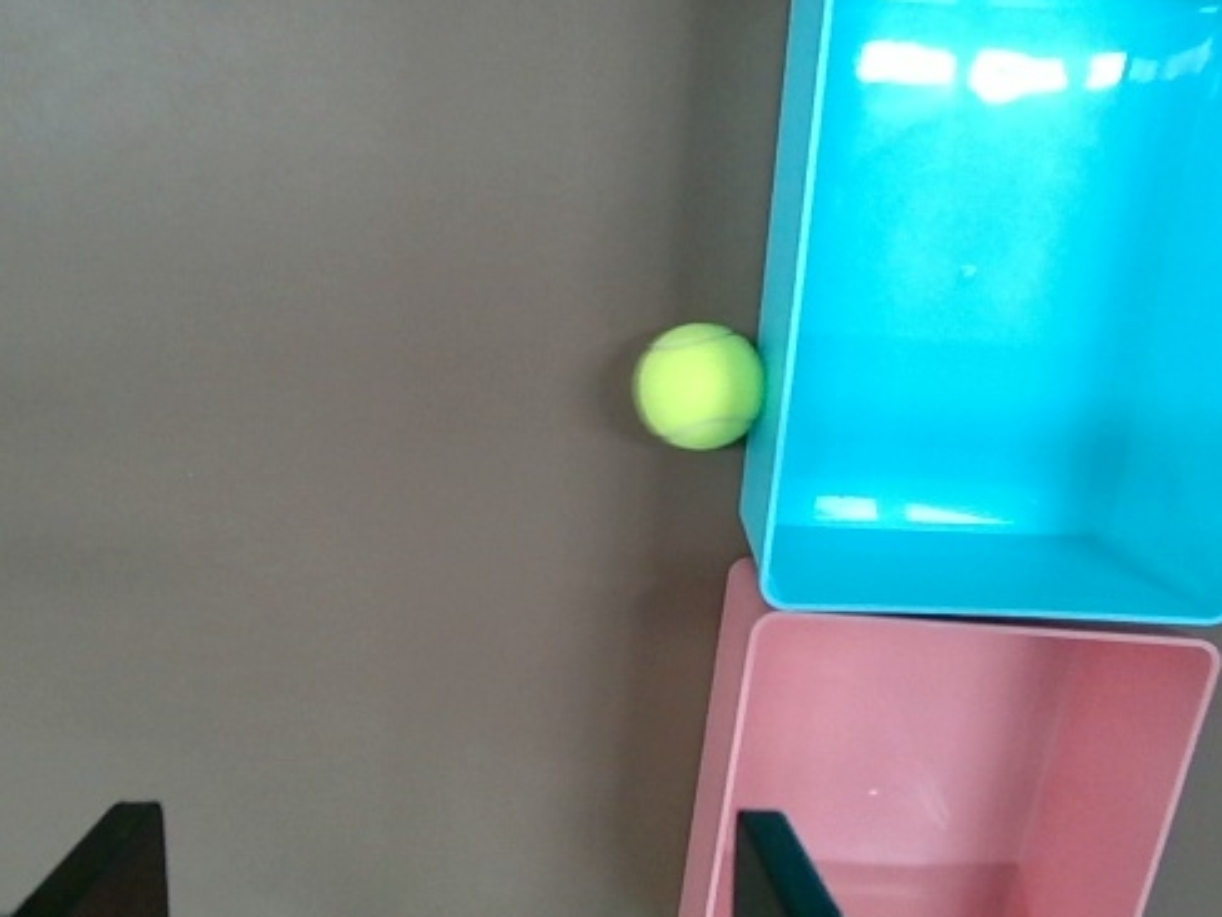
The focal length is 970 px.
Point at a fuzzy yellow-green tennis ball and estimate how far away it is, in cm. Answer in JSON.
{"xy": [697, 379], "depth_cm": 49.7}
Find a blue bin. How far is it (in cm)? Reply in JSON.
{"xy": [1042, 249], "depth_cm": 52.9}
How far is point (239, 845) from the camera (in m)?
0.65
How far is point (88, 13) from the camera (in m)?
0.50
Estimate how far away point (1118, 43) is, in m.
0.50
